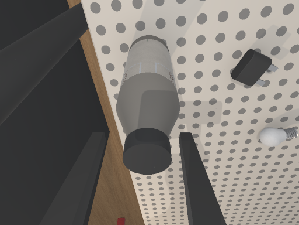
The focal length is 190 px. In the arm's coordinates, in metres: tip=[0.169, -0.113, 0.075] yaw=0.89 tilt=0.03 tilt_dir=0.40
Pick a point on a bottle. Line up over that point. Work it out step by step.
Bottle: pixel (148, 106)
Spot straight below the gripper: (143, 94)
Gap right in the picture ≈ 0.005 m
Gap up in the picture ≈ 0.013 m, after correcting for the viewing angle (in raw pixels, the point is below the landing spot)
Picture right, in the arm's axes = (cos(yaw), sin(yaw)) = (cos(0.89), sin(0.89)) = (0.629, 0.777)
Picture up, in the arm's axes = (-sin(yaw), cos(yaw)) = (-0.777, 0.629)
Move = gap right × picture right + gap up × picture up = 0.005 × (0.629, 0.777) + 0.013 × (-0.777, 0.629) = (-0.007, 0.012) m
New position = tip + move = (0.169, -0.113) + (-0.007, 0.012) = (0.162, -0.101) m
Distance to move = √((-0.007)² + 0.012²) = 0.014 m
Lined up before moving (within 0.02 m)? 0.014 < 0.02, so yes
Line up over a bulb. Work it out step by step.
Bulb: pixel (277, 136)
Spot straight below the gripper: (143, 94)
Gap right in the picture ≈ 0.198 m
Gap up in the picture ≈ -0.127 m
Picture right, in the arm's axes = (cos(yaw), sin(yaw)) = (cos(0.89), sin(0.89)) = (0.629, 0.777)
Picture up, in the arm's axes = (-sin(yaw), cos(yaw)) = (-0.777, 0.629)
Move = gap right × picture right + gap up × picture up = 0.198 × (0.629, 0.777) + (-0.127) × (-0.777, 0.629) = (0.223, 0.074) m
New position = tip + move = (0.169, -0.113) + (0.223, 0.074) = (0.392, -0.039) m
Distance to move = √(0.223² + 0.074²) = 0.235 m
Lined up before moving (within 0.02 m)? 0.235 ≥ 0.02, so no
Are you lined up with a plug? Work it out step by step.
Plug: pixel (252, 68)
Spot straight below the gripper: (143, 94)
Gap right in the picture ≈ 0.130 m
Gap up in the picture ≈ -0.016 m, after correcting for the viewing angle (in raw pixels, the point is above the landing spot)
Picture right, in the arm's axes = (cos(yaw), sin(yaw)) = (cos(0.89), sin(0.89)) = (0.629, 0.777)
Picture up, in the arm's axes = (-sin(yaw), cos(yaw)) = (-0.777, 0.629)
Move = gap right × picture right + gap up × picture up = 0.130 × (0.629, 0.777) + (-0.016) × (-0.777, 0.629) = (0.094, 0.091) m
New position = tip + move = (0.169, -0.113) + (0.094, 0.091) = (0.263, -0.022) m
Distance to move = √(0.094² + 0.091²) = 0.131 m
Lined up (within 0.02 m)? 0.131 ≥ 0.02, so no
